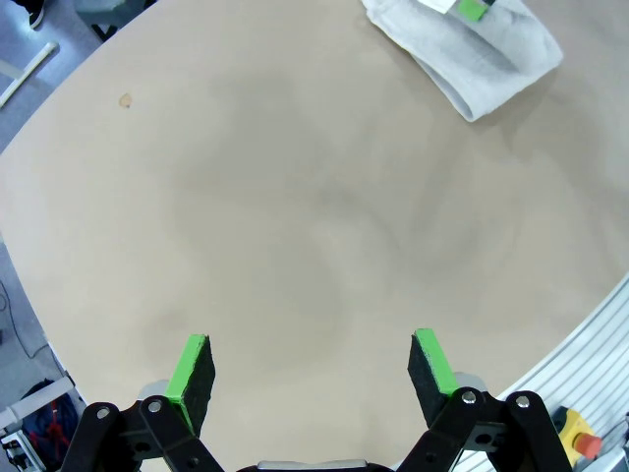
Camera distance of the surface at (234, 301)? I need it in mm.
333mm.
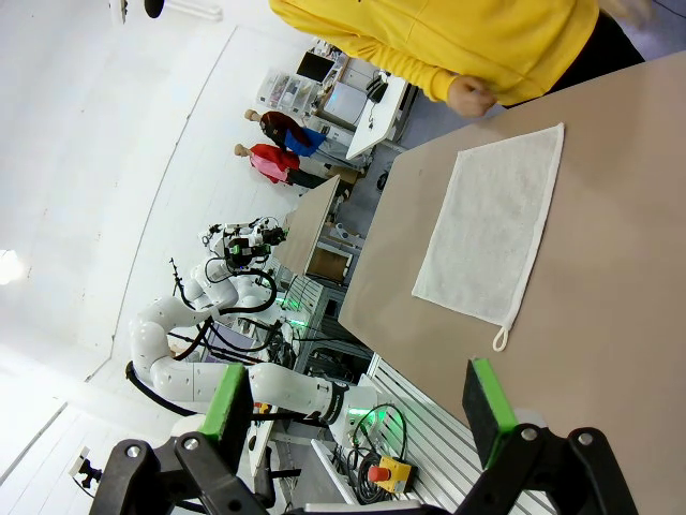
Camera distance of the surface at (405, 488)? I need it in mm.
816mm.
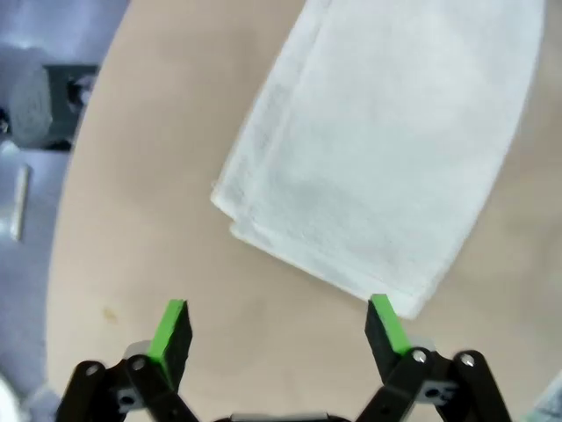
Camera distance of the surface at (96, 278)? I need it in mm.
292mm.
